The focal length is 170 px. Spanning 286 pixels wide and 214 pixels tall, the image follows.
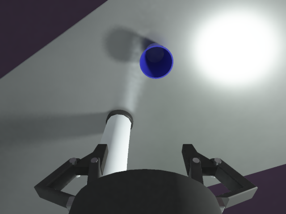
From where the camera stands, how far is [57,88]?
512mm

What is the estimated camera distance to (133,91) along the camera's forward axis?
51.1 cm

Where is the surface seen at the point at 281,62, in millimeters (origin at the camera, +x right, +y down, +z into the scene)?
(378, -121, 456)

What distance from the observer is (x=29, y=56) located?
130.1 cm

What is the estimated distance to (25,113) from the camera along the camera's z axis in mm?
562

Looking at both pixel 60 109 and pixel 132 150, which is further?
pixel 132 150

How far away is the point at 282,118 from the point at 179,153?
14.34 inches

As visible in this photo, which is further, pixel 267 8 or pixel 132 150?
pixel 132 150

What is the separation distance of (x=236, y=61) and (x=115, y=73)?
13.15 inches

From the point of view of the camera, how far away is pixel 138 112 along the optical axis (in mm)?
551

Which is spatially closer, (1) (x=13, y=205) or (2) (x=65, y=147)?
(2) (x=65, y=147)

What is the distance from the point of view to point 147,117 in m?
0.56

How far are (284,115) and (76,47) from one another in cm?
67.0

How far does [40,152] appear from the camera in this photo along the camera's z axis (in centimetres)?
65.8

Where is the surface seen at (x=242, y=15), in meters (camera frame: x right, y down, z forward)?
(0.237, -0.219, 0.400)

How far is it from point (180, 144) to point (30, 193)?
2.484ft

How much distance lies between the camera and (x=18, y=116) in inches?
22.46
